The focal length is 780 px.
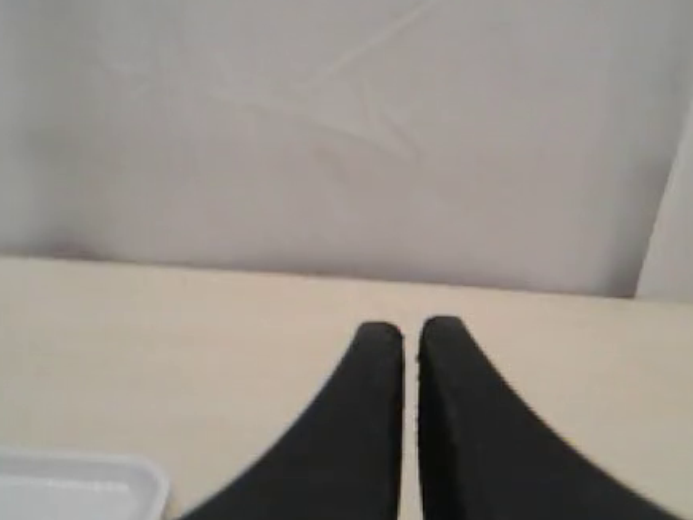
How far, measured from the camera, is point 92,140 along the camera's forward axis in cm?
74.3

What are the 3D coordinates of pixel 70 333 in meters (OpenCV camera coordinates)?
(-0.216, 0.056, 0.636)

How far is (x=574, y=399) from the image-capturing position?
597 millimetres

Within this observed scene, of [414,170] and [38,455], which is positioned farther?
[414,170]

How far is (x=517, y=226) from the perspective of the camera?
2.509 ft

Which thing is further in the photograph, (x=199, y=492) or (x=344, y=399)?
(x=199, y=492)

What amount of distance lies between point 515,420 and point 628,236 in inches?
28.54

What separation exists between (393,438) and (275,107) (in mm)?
666

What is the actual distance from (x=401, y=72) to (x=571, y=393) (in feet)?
1.05

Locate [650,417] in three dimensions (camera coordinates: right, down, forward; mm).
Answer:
(224, 115, 581)

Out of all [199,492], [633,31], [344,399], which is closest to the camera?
[344,399]

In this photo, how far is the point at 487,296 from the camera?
2.487 ft

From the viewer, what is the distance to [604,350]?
675 mm

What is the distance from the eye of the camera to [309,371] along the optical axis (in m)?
0.61

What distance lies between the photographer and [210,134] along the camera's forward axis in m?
0.74

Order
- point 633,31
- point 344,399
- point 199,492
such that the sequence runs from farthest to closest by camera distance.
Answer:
point 633,31 → point 199,492 → point 344,399

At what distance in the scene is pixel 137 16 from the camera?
0.69 m

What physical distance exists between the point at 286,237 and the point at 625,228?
0.33m

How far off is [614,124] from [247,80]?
346mm

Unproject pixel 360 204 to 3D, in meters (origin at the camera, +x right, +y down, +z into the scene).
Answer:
(0.013, -0.054, 0.765)

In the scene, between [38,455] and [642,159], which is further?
[642,159]

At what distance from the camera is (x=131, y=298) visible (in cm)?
70.1

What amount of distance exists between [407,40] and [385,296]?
0.24 meters
